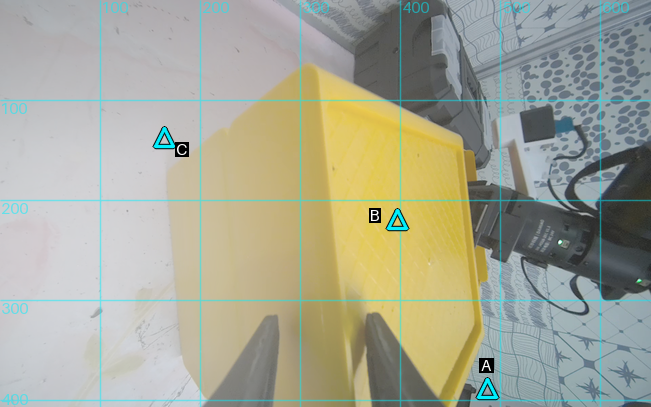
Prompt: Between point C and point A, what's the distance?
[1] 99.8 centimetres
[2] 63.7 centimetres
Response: 1

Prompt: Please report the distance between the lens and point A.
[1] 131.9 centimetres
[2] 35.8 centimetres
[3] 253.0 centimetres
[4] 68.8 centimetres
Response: 4

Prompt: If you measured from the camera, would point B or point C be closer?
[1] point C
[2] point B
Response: 2

